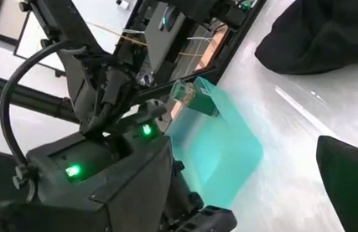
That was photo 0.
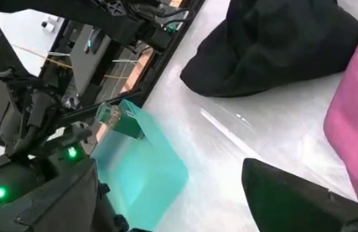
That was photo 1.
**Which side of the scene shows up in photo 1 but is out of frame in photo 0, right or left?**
right

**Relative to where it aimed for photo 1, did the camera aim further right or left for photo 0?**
left

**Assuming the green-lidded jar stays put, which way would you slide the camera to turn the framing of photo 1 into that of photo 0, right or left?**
left

